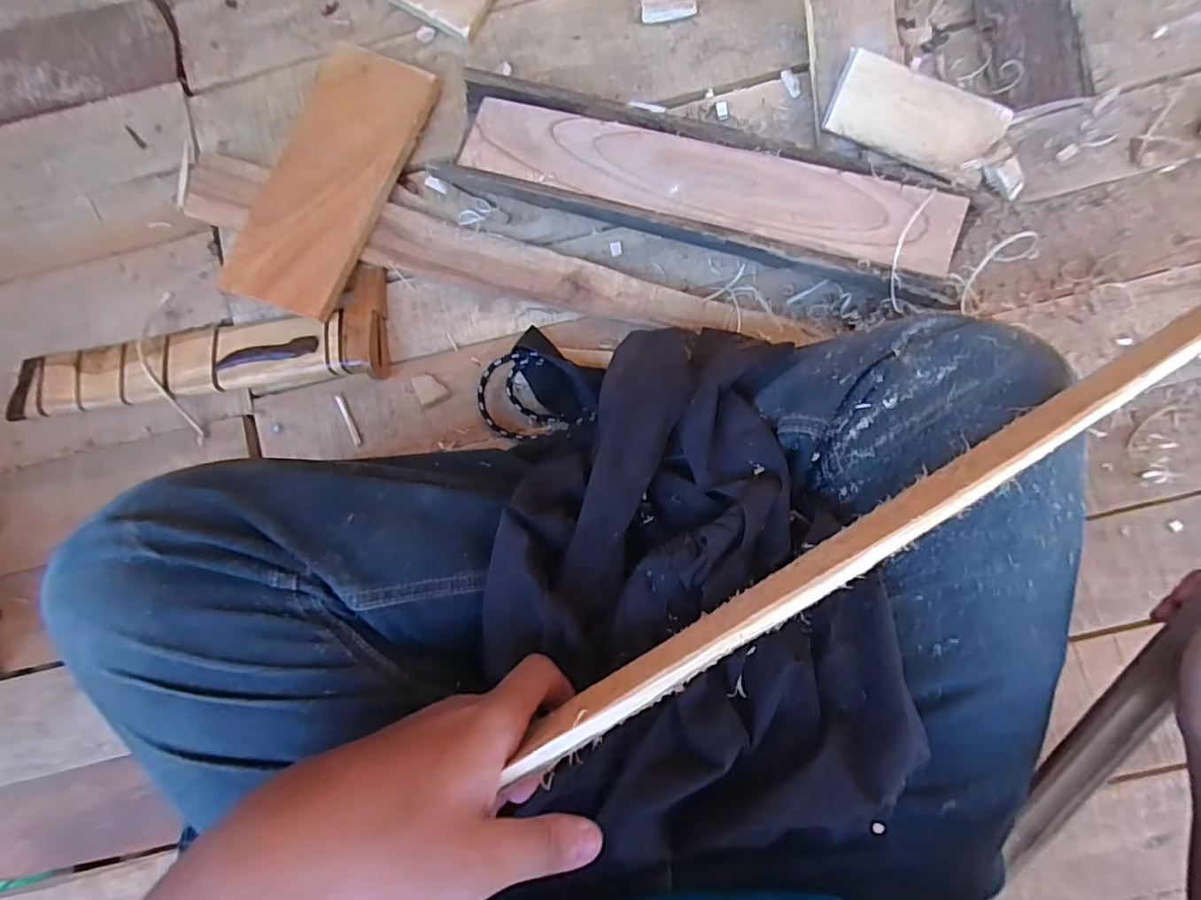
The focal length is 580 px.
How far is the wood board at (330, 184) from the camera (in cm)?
49.2
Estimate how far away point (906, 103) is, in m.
0.468
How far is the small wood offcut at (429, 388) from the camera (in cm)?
50.5
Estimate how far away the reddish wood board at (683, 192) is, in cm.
44.7
